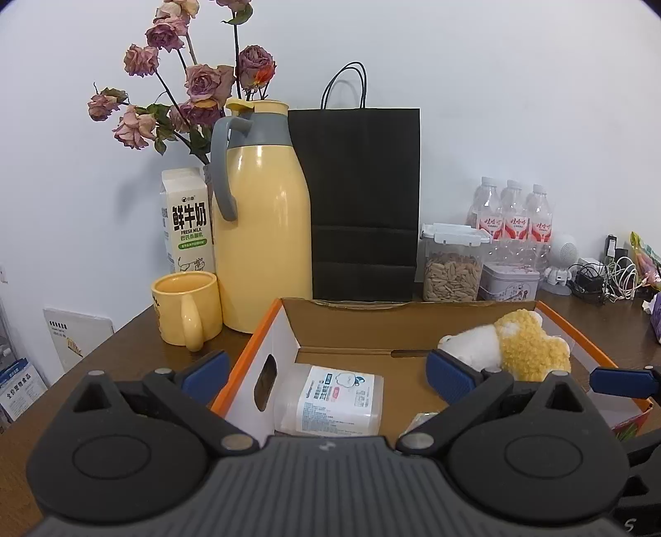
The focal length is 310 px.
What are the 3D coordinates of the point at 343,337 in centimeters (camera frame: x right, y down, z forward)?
(1.7, 7.2, 35.8)

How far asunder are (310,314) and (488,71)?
60.8 cm

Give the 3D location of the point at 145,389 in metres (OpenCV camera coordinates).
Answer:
(-0.060, 0.037, 0.083)

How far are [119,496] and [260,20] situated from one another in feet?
2.47

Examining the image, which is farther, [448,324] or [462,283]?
[462,283]

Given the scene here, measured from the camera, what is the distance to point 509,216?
1.744 feet

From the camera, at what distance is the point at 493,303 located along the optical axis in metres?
0.33

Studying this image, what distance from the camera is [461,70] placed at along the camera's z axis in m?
0.49

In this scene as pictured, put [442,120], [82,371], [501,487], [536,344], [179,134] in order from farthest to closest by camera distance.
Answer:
[442,120]
[179,134]
[82,371]
[536,344]
[501,487]

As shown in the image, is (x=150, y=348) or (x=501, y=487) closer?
(x=501, y=487)

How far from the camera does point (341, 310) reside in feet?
1.14

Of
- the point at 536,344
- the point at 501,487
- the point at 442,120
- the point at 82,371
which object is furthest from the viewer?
the point at 442,120

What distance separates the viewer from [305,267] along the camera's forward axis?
431mm

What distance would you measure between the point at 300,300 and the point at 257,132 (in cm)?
21.7

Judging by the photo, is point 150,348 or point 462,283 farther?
point 462,283

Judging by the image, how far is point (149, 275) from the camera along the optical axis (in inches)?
27.16

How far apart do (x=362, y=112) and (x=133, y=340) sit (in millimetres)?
498

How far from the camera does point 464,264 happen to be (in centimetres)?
47.7

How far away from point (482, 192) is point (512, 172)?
0.09 metres

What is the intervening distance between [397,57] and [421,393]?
59.7 cm

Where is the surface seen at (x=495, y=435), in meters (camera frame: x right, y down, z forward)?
(0.037, 0.036, 0.055)

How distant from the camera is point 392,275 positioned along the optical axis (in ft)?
1.69

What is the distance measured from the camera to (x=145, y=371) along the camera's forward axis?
31.0 centimetres
